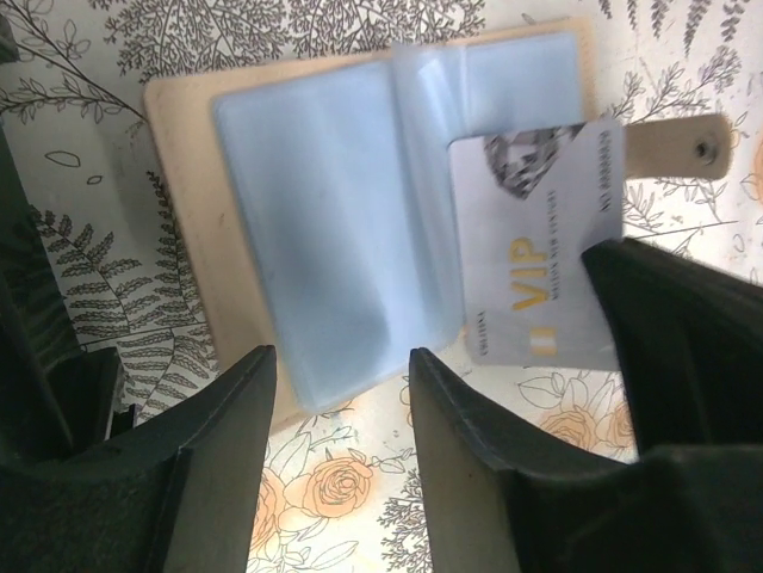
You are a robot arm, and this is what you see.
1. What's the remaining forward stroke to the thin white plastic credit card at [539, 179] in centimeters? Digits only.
5.3
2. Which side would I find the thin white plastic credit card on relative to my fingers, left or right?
right
